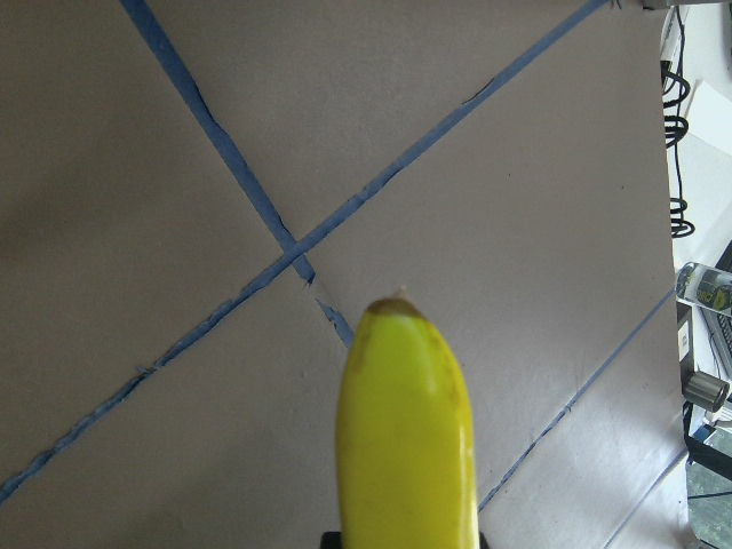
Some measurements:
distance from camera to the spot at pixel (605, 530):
82.1 centimeters
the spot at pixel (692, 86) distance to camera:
74.1 centimeters
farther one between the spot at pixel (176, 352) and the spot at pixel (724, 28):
the spot at pixel (724, 28)
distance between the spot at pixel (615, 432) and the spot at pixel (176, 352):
63.3 centimeters
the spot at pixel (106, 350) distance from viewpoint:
28.6 centimeters
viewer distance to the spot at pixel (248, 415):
35.5 centimeters
